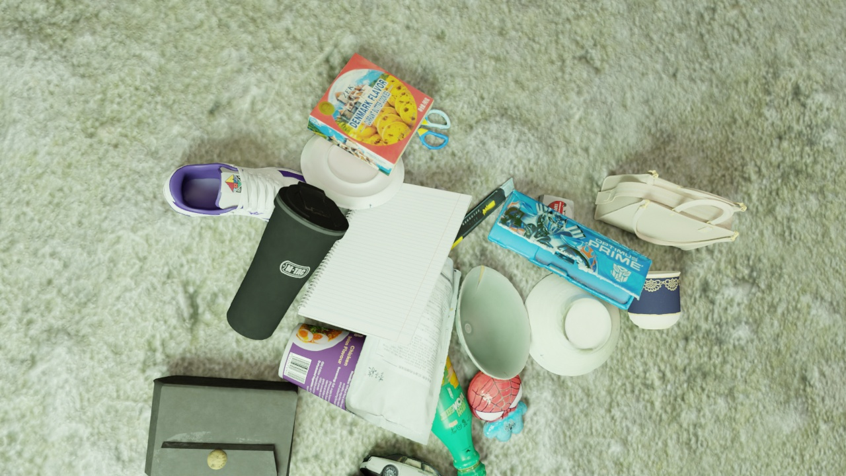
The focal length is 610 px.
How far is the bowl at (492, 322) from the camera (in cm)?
93.9
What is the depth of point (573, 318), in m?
0.951
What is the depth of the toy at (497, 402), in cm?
94.8
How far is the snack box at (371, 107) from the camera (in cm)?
91.7
